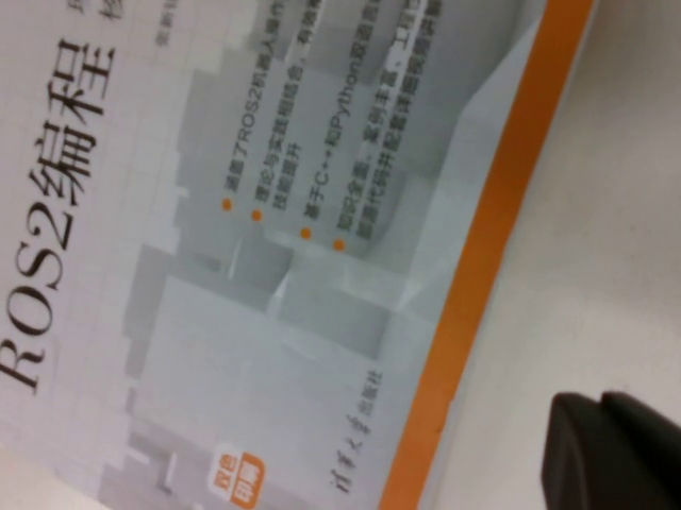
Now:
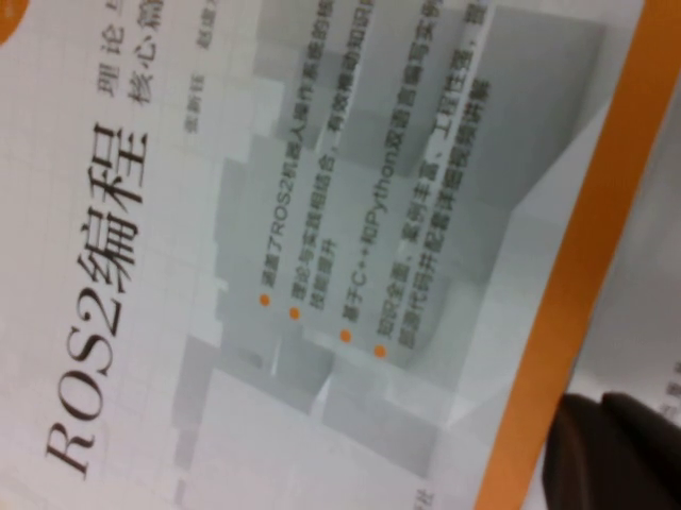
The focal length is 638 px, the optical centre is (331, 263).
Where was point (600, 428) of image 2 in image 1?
on the gripper
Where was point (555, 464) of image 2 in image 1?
on the gripper
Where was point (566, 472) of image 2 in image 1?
on the gripper
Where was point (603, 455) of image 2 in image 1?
on the gripper
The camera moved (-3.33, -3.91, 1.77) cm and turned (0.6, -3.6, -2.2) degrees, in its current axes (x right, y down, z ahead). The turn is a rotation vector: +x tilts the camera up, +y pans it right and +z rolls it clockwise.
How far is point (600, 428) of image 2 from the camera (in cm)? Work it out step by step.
Same point in image 1: it moves with the camera, so can't triangulate
Depth by eye ≈ 9.8 cm
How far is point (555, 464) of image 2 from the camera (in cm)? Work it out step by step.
Same point in image 1: it moves with the camera, so can't triangulate
Depth by eye ≈ 11.1 cm
